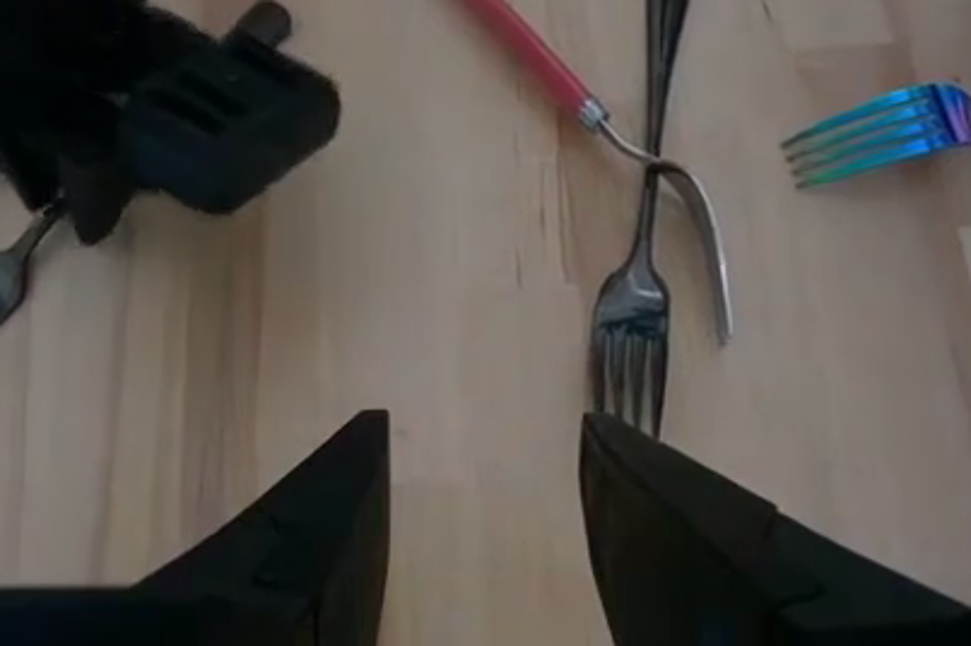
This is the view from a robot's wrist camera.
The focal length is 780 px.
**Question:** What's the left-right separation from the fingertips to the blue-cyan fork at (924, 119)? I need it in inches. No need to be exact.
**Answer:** 6in to the right

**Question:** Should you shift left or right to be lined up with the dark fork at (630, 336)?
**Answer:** right

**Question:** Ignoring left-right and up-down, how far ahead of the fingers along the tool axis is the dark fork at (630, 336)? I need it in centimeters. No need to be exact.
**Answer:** about 15cm

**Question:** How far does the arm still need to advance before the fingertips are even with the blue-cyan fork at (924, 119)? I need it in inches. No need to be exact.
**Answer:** about 7in

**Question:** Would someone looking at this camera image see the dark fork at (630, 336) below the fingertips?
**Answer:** no

